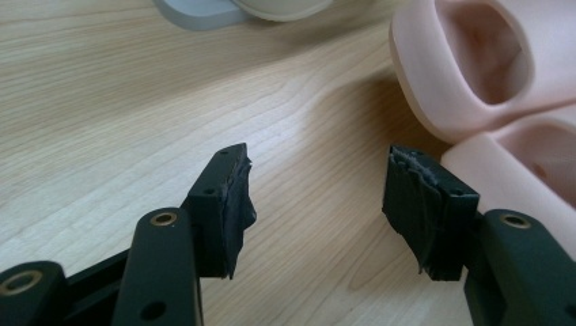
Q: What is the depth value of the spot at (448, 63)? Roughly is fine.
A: roughly 0.15 m
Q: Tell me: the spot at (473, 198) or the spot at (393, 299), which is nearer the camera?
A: the spot at (473, 198)
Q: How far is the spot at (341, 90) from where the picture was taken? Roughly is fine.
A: roughly 0.22 m
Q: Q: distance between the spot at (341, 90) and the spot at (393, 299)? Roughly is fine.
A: roughly 0.15 m
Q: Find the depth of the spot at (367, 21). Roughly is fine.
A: roughly 0.27 m
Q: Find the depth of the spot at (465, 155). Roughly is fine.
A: roughly 0.16 m
